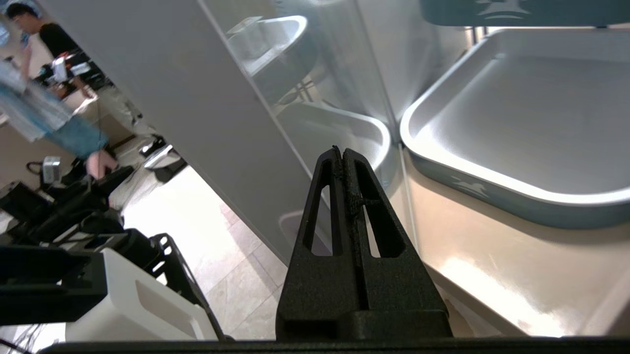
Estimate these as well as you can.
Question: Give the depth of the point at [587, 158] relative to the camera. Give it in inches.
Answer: 17.3 inches.

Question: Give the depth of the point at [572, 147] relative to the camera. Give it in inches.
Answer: 18.3 inches.

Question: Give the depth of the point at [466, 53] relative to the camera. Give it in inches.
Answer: 25.1 inches.

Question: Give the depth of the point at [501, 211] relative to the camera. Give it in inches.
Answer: 17.4 inches.

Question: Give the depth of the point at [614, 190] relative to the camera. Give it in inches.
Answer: 15.3 inches.

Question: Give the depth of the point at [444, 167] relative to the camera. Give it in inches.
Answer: 19.3 inches.

